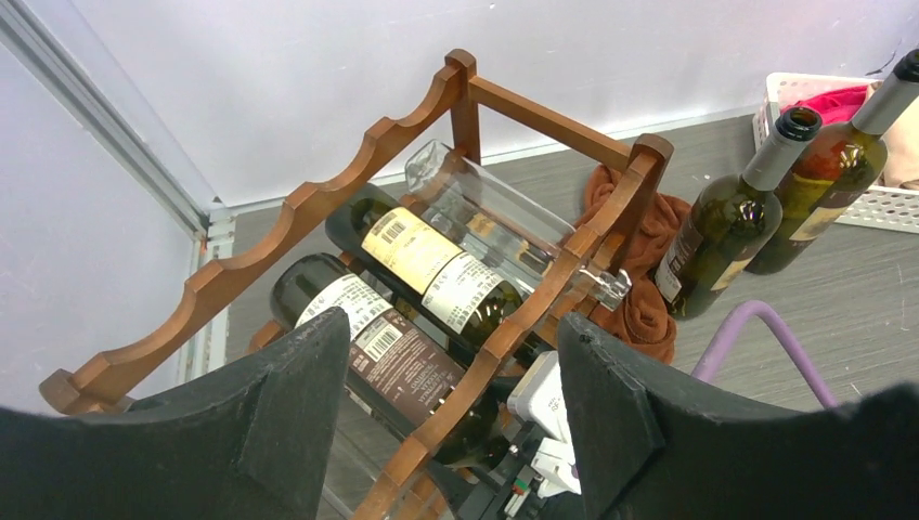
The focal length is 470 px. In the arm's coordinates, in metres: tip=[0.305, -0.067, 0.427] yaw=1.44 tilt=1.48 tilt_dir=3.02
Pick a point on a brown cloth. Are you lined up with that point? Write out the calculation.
Brown cloth: at (639, 322)
Going straight down, the gripper lands at: (483, 503)
Gap right in the image: about 0.187 m
Gap up in the image: about 0.181 m
Image right, in the arm's axes = (cos(yaw), sin(yaw)) = (cos(1.44), sin(1.44)) = (0.130, 0.991)
Image up, in the arm's axes = (-sin(yaw), cos(yaw)) = (-0.991, 0.130)
Move = gap right * image right + gap up * image up = 0.187 * (0.130, 0.991) + 0.181 * (-0.991, 0.130) = (-0.155, 0.209) m
New position = tip + move = (0.305, -0.067) + (-0.155, 0.209) = (0.150, 0.142) m
Length of the move = sqrt((-0.155)^2 + 0.209^2) = 0.260 m
Lined up (within 0.02 m)? 0.260 >= 0.02, so no
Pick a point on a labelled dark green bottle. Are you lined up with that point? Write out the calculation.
Labelled dark green bottle: at (431, 273)
Going straight down, the gripper lands at: (483, 503)
Gap right in the image: about -0.037 m
Gap up in the image: about 0.159 m
Image right, in the arm's axes = (cos(yaw), sin(yaw)) = (cos(1.44), sin(1.44)) = (0.130, 0.991)
Image up, in the arm's axes = (-sin(yaw), cos(yaw)) = (-0.991, 0.130)
Move = gap right * image right + gap up * image up = -0.037 * (0.130, 0.991) + 0.159 * (-0.991, 0.130) = (-0.162, -0.016) m
New position = tip + move = (0.305, -0.067) + (-0.162, -0.016) = (0.143, -0.083) m
Length of the move = sqrt((-0.162)^2 + (-0.016)^2) = 0.163 m
Lined up (within 0.02 m)? 0.163 >= 0.02, so no
